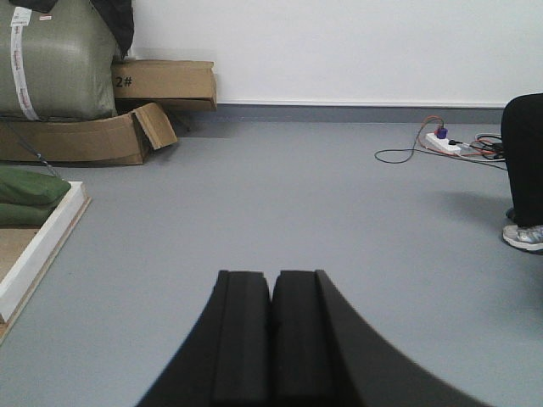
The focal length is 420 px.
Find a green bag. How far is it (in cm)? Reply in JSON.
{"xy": [30, 195], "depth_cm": 151.0}
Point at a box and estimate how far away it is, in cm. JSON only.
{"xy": [180, 85], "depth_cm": 211.0}
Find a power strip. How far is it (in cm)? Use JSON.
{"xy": [442, 144], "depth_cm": 223.9}
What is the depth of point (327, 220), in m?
1.685
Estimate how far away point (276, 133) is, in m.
2.389
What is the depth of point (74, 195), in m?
1.651
